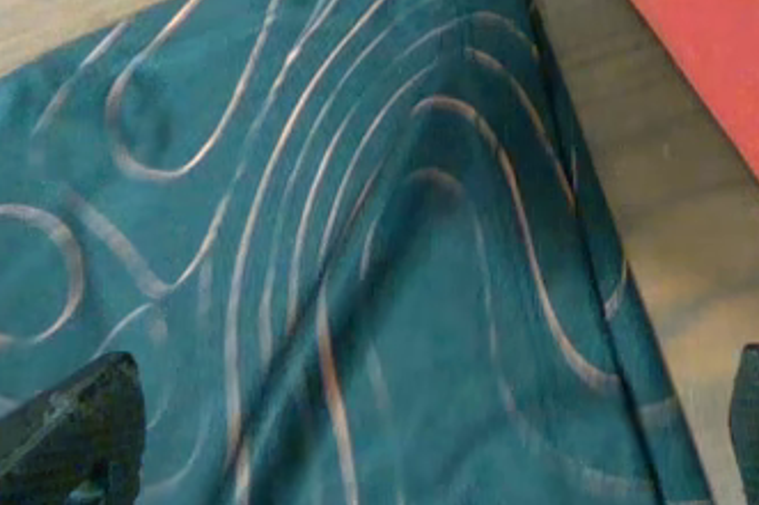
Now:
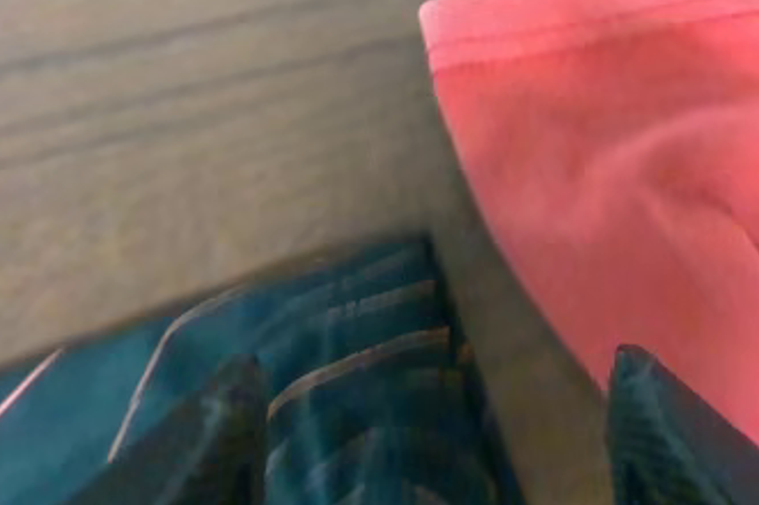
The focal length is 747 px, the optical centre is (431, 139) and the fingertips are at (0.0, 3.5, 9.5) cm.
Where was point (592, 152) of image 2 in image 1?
out of view
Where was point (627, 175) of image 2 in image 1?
out of view
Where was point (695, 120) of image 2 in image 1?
out of view
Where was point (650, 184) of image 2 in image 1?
out of view
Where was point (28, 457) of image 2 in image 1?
[201, 48]
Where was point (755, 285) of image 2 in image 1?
out of view
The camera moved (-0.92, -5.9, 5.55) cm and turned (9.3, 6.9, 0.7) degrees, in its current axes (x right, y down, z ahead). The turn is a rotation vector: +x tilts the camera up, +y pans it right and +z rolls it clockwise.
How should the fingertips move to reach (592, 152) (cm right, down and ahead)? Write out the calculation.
In image 1: out of view, so can't triangulate
Depth ≈ 16.5 cm
Right of the camera = (x − centre x) × depth ÷ focal length = (592 − 431) × 16.5 ÷ 747 = 3.6 cm
Down from the camera = (y − centre y) × depth ÷ focal length = (152 − 139) × 16.5 ÷ 747 = 0.3 cm
Offset = (right, down, depth) − fingertips = (3.6, 0.3, 16.5) − (0.0, 3.5, 9.5) = (3.6, -3.2, 7.0) cm
Would closing now pinch that exact spot? no
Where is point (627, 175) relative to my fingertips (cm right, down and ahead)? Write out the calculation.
In image 1: out of view, so can't triangulate
Depth ≈ 16.1 cm
Right of the camera = (x − centre x) × depth ÷ focal length = (627 − 431) × 16.1 ÷ 747 = 4.2 cm
Down from the camera = (y − centre y) × depth ÷ focal length = (175 − 139) × 16.1 ÷ 747 = 0.8 cm
Offset = (right, down, depth) − fingertips = (4.2, 0.8, 16.1) − (0.0, 3.5, 9.5) = (4.2, -2.7, 6.6) cm
Would closing now pinch that exact spot? no
